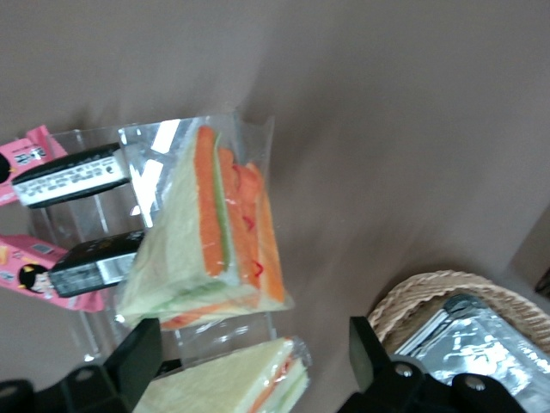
the spot at <384, 281> range from camera ... 17.4 in.
the spot at <394, 174> z distance from camera ... 15.6 in.
nearer to lens (the spot at <529, 344> / the spot at <64, 21>) ... The spot at <64, 21>.
the spot at <181, 292> depth ... 6.0 in.
camera depth of the spot at <316, 308> ... 17.5 in.
depth reading for the spot at <235, 311> ... 6.4 in.
the spot at <64, 21> ↔ the spot at <394, 174> distance ... 15.2 in.
